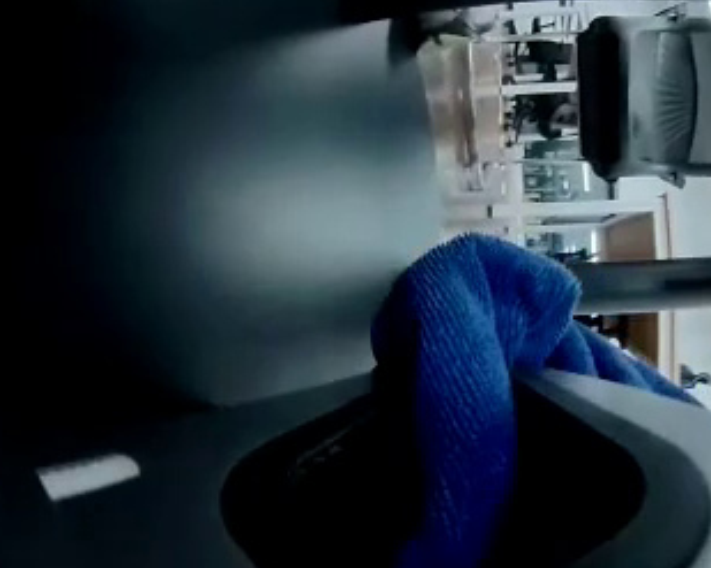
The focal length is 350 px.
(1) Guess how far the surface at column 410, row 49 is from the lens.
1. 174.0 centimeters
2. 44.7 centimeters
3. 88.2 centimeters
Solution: 2. 44.7 centimeters
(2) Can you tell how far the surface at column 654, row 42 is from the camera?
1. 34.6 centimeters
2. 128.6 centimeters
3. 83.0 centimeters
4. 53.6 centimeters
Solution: 4. 53.6 centimeters
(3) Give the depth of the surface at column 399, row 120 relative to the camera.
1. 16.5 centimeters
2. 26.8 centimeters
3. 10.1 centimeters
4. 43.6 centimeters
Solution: 4. 43.6 centimeters
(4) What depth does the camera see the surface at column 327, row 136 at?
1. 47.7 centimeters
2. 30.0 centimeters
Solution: 2. 30.0 centimeters
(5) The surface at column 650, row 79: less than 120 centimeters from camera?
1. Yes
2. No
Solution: 1. Yes
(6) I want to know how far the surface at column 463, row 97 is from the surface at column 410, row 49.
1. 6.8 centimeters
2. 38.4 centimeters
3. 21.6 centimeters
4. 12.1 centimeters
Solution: 2. 38.4 centimeters
